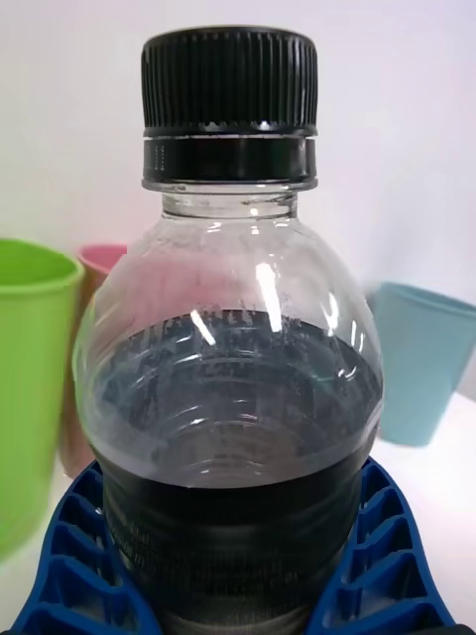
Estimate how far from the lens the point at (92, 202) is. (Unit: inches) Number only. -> 15.6
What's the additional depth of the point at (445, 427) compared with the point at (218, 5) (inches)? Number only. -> 12.2
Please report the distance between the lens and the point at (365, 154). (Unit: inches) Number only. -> 21.2
